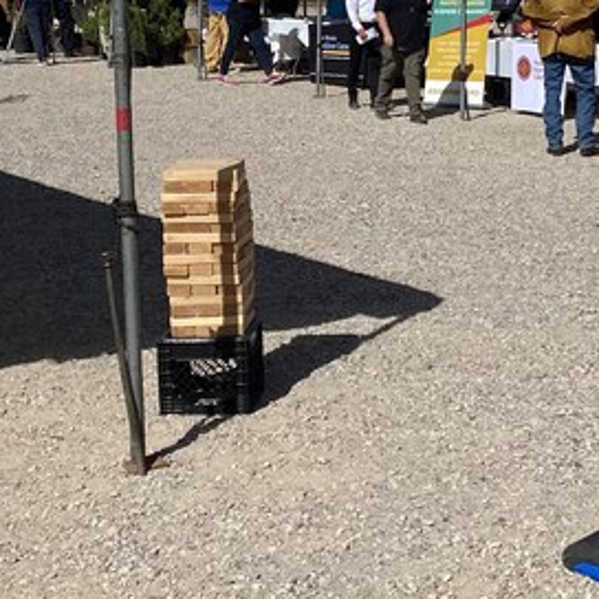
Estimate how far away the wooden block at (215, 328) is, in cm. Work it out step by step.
Edges: (168, 329), (252, 325)
Actual size ≈ 32.6 cm
Size in the image = √((252 − 168)² + (329 − 325)²) = 84 px
Focal length ≈ 1610 px
Depth = focal length × actual size / size in the image = 1610 × 32.6 / 84 = 624.8 cm
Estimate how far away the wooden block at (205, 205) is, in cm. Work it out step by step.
Edges: (160, 206), (250, 205)
Actual size ≈ 34.8 cm
Size in the image = √((250 − 160)² + (206 − 205)²) = 90 px
Depth = focal length × actual size / size in the image = 1610 × 34.8 / 90 = 622.5 cm
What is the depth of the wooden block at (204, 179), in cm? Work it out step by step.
Edges: (162, 179), (247, 177)
Actual size ≈ 32.9 cm
Size in the image = √((247 − 162)² + (179 − 177)²) = 85 px
Depth = focal length × actual size / size in the image = 1610 × 32.9 / 85 = 623.2 cm
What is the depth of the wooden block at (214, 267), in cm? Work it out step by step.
Edges: (162, 268), (255, 266)
Actual size ≈ 35.6 cm
Size in the image = √((255 − 162)² + (268 − 266)²) = 93 px
Depth = focal length × actual size / size in the image = 1610 × 35.6 / 93 = 616.3 cm
